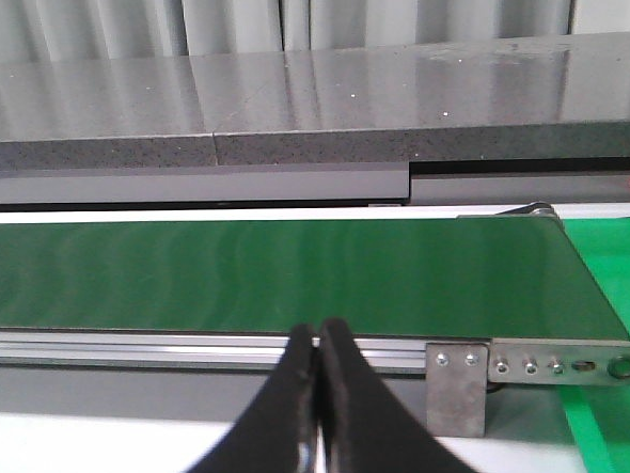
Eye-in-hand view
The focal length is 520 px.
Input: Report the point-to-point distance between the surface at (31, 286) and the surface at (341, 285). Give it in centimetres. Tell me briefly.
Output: Best guess: 22.1 centimetres.
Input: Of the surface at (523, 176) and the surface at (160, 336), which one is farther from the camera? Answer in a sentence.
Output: The surface at (523, 176) is farther.
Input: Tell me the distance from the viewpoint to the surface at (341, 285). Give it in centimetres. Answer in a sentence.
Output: I'd say 35.1 centimetres.
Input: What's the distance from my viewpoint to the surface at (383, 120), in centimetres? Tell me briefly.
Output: Approximately 60.2 centimetres.
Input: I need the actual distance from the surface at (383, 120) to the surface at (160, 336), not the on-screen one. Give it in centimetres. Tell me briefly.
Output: 38.3 centimetres
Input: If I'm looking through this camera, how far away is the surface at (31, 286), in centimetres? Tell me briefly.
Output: Approximately 37.9 centimetres.
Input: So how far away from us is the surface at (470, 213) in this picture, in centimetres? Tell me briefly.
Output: Approximately 58.9 centimetres.
